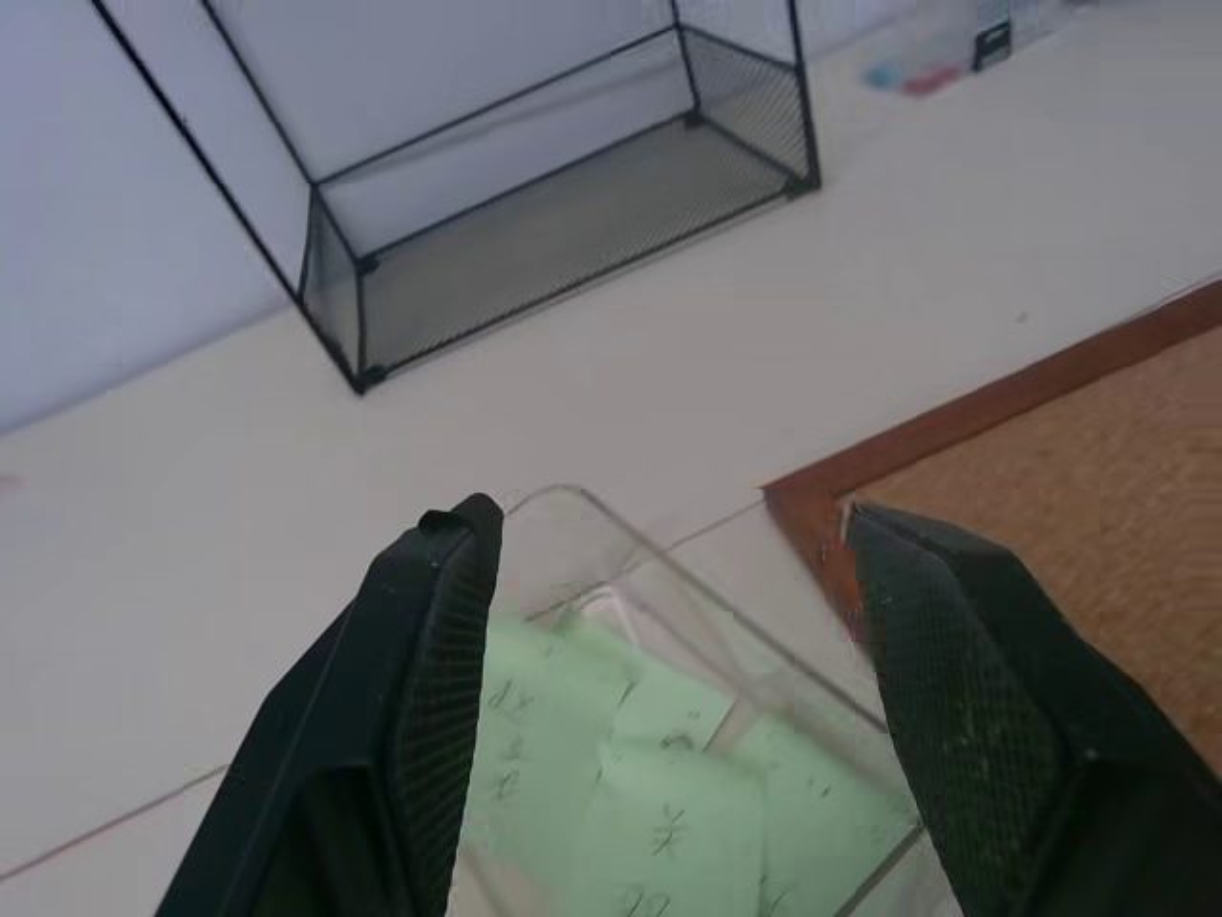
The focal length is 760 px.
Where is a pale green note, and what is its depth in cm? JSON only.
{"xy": [673, 830], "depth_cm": 19.9}
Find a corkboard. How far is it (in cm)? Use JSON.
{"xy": [1096, 482], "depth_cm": 23.7}
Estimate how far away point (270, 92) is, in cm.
52.7
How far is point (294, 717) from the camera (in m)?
0.064
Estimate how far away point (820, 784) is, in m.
0.198
